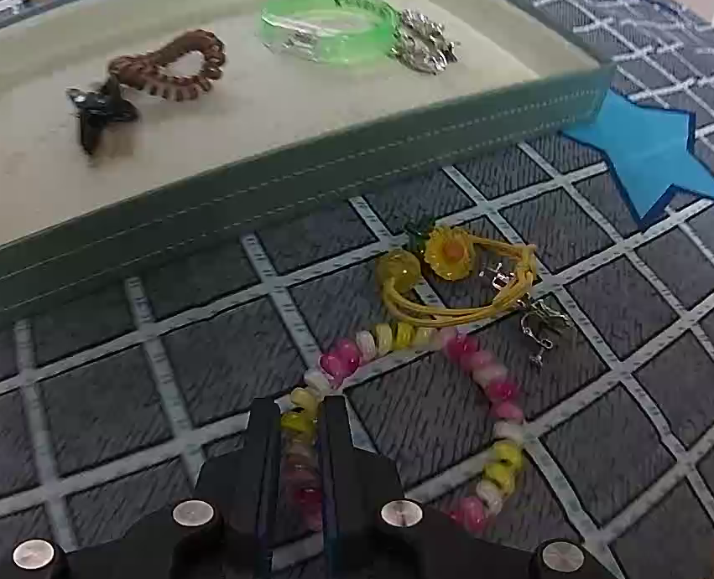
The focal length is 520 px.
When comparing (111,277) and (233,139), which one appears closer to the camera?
(111,277)

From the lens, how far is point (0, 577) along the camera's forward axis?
5.7cm

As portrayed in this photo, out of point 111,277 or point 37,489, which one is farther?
point 111,277

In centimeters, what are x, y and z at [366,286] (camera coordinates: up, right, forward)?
(0.1, 0.3, 16.7)

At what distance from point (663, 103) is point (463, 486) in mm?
263

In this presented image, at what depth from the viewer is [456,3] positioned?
288 mm

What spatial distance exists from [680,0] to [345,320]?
5.742 feet

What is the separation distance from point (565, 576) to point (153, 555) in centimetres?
6.4

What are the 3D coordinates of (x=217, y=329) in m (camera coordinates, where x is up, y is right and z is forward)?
(-0.012, -0.042, 0.154)

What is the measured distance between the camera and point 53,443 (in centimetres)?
12.7

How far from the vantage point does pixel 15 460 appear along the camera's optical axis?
0.121 metres

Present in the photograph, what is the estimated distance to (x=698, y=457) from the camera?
5.35 inches

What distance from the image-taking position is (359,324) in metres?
0.158

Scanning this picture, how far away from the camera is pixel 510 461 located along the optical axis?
0.437 ft

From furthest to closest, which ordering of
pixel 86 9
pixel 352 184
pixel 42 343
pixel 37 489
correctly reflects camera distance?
1. pixel 86 9
2. pixel 352 184
3. pixel 42 343
4. pixel 37 489

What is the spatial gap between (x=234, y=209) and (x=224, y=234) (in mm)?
11

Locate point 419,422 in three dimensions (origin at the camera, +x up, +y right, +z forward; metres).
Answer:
(-0.037, 0.018, 0.141)

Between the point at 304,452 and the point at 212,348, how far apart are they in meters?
0.043

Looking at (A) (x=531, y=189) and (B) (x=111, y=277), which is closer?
(B) (x=111, y=277)

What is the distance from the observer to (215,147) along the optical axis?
0.198 meters

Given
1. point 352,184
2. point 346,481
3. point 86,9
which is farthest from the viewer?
point 86,9

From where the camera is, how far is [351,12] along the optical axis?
274mm

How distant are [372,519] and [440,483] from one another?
0.054 metres
